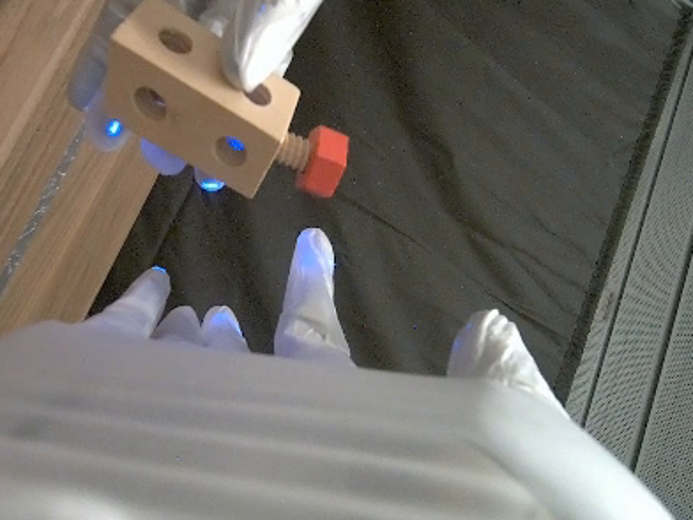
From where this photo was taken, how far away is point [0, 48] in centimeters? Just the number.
21.3
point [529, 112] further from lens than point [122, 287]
yes
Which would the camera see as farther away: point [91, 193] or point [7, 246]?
point [91, 193]
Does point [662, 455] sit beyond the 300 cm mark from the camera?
no
